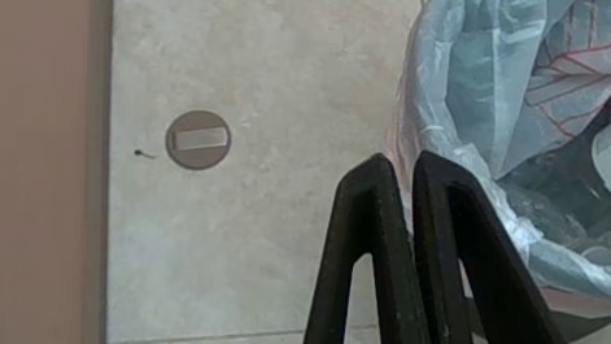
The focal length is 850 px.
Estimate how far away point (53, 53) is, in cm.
64.8
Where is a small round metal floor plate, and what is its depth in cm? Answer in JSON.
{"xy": [200, 133], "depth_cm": 76.4}
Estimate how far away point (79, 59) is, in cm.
70.3
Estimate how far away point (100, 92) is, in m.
0.742
